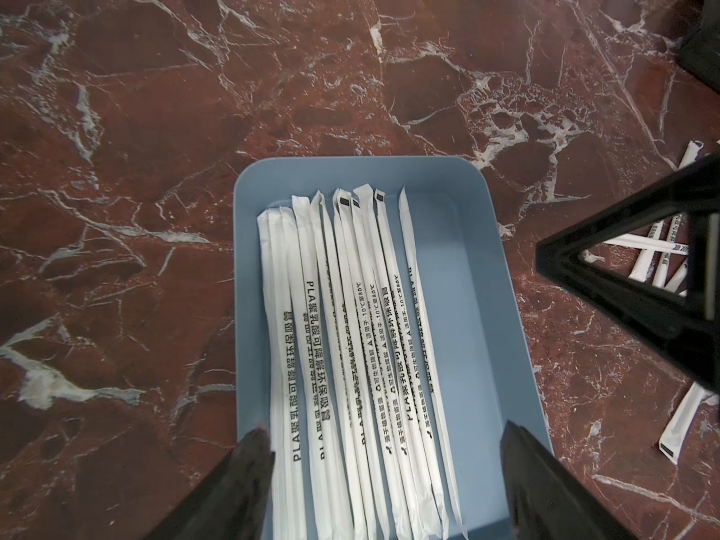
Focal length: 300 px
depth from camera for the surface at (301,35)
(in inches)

11.8

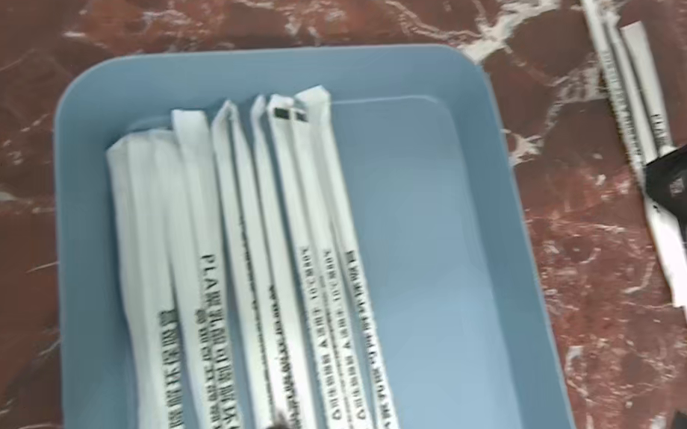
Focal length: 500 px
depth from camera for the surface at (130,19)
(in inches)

11.1

